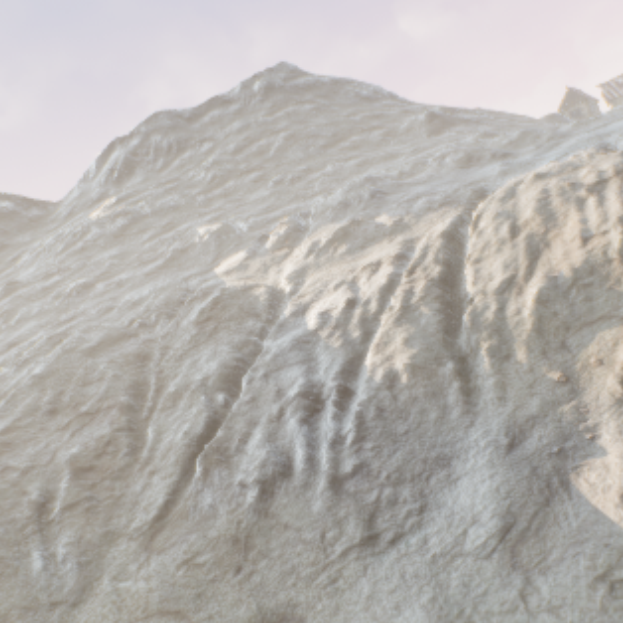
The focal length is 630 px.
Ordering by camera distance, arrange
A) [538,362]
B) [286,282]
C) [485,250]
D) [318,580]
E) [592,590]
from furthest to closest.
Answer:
[286,282] → [485,250] → [538,362] → [318,580] → [592,590]

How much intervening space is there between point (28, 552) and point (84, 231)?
197 feet

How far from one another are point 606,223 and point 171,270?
1446 inches

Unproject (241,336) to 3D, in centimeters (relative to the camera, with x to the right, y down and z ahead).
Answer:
(-415, 157, 3628)

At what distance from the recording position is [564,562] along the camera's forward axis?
16206 mm

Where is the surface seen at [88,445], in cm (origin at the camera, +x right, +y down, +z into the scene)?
(-1098, 661, 2977)

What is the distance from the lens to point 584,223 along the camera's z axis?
3048 centimetres

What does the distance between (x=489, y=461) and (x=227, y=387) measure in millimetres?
14316

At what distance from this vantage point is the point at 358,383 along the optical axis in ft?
89.7

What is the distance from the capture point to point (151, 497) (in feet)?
81.7

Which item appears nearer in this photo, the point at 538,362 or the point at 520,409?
the point at 520,409

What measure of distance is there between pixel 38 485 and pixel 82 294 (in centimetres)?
3198

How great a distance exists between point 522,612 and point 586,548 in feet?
8.36

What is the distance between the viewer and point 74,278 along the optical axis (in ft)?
204

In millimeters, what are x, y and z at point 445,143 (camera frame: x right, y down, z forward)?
(14023, -17435, 72303)

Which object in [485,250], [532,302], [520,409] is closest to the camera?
[520,409]

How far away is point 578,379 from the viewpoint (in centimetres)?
2268

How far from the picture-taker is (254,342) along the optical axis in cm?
3536

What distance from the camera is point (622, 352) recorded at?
22.7m

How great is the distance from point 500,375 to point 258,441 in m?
9.66

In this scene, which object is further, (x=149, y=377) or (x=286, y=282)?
(x=286, y=282)

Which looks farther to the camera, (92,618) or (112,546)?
(112,546)

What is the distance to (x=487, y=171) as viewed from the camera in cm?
5204
